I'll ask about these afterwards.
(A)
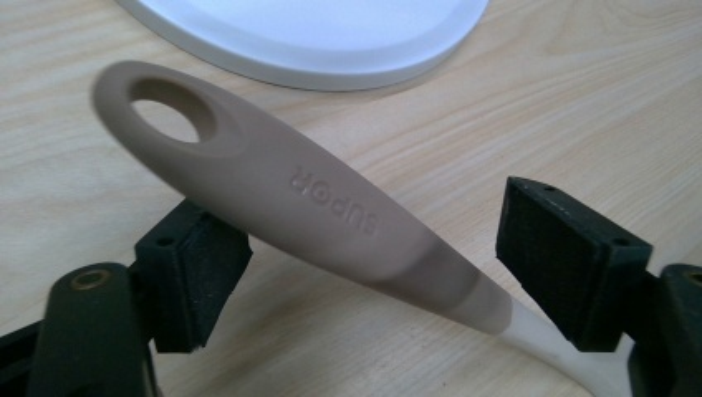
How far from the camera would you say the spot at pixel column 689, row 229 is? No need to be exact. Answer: 20 cm
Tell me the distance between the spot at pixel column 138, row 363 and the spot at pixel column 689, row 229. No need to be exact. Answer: 27 cm
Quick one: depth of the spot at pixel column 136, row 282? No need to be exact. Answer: 7 cm
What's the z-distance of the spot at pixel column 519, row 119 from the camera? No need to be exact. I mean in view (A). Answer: 18 cm
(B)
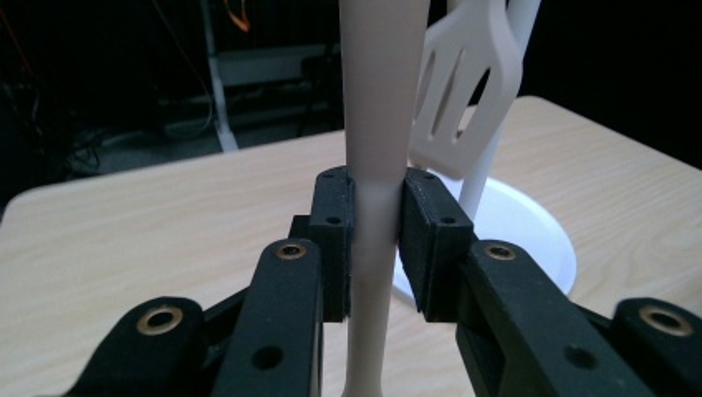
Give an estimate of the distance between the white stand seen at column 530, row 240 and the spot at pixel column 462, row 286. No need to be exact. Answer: 31 cm
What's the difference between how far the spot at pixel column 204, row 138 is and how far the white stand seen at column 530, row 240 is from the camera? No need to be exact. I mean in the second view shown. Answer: 140 cm
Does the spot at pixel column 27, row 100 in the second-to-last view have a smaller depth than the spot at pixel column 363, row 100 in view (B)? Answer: no
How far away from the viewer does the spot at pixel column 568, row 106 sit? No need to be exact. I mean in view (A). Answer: 20 cm
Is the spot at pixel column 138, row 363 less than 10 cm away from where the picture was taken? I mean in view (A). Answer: yes
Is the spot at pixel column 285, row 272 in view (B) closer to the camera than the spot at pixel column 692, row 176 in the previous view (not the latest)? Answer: yes
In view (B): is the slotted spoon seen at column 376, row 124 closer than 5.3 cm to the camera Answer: no
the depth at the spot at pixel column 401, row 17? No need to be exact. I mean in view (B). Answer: 7 cm
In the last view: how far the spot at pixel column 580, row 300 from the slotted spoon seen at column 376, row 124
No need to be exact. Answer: 31 cm
